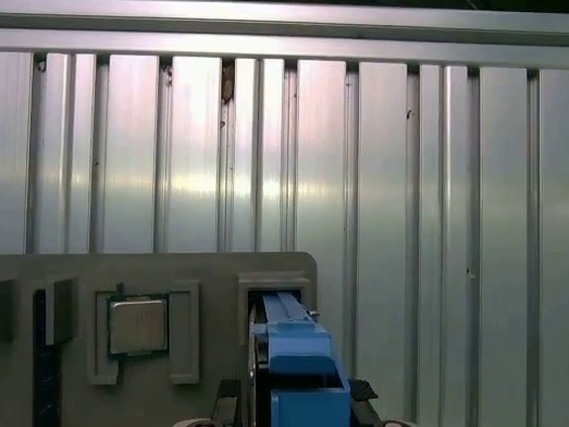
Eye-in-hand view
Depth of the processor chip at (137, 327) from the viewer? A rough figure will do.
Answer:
24 centimetres
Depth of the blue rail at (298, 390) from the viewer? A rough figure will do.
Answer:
11 centimetres
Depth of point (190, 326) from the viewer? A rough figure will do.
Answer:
25 centimetres
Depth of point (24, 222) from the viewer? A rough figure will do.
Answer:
26 centimetres
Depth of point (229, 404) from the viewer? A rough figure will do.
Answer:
12 centimetres
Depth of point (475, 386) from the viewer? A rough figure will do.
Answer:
27 centimetres
